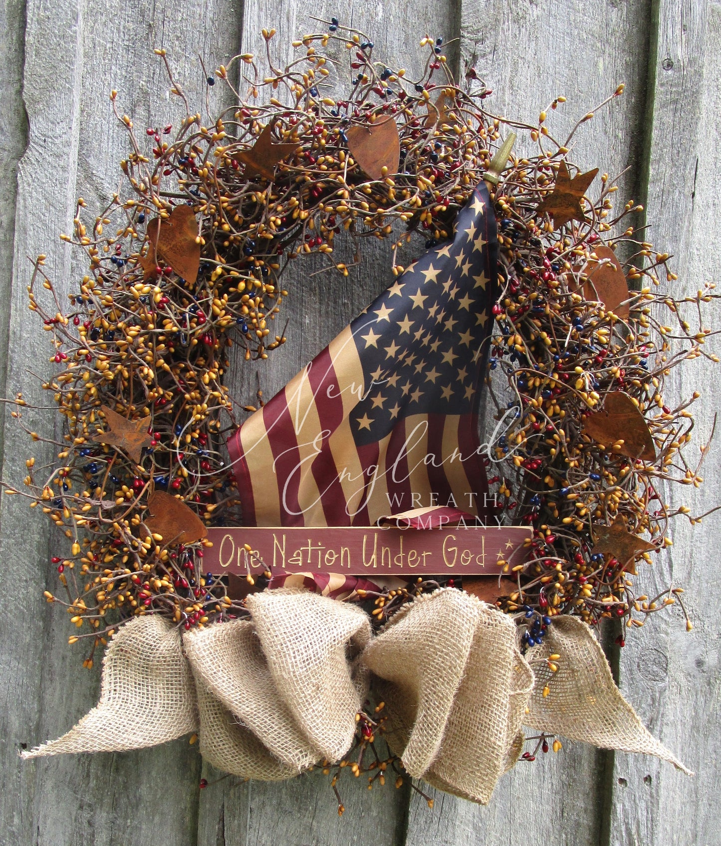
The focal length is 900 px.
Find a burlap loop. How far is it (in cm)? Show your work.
Position in the image: (451, 691)
Edges: (434, 593), (473, 799)
Size in the image = √((473 − 434)² + (799 − 593)²) = 210 px
True size ≈ 16.5 cm
Distance from the camera = focal length × true size ÷ size in the image = 900 × 16.5 ÷ 210 = 70.7 cm
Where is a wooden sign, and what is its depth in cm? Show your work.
Position in the image: (368, 551)
Edges: (206, 551), (526, 551)
Size in the image = 526 − 206 = 320 px
True size ≈ 27.6 cm
Distance from the camera = focal length × true size ÷ size in the image = 900 × 27.6 ÷ 320 = 77.6 cm
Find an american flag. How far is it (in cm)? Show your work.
Position in the image: (385, 401)
Edges: (287, 525), (494, 218)
Size in the image = √((494 − 287)² + (525 − 218)²) = 370 px
True size ≈ 33.0 cm
Distance from the camera = focal length × true size ÷ size in the image = 900 × 33.0 ÷ 370 = 80.3 cm
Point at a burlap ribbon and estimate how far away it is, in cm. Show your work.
Position in the image: (326, 685)
Edges: (31, 750), (619, 695)
Size in the image = √((619 − 31)² + (750 − 695)²) = 591 px
True size ≈ 46.9 cm
Distance from the camera = focal length × true size ÷ size in the image = 900 × 46.9 ÷ 591 = 71.4 cm
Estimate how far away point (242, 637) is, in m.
0.735
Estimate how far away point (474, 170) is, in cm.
79.0
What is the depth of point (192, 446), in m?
0.767
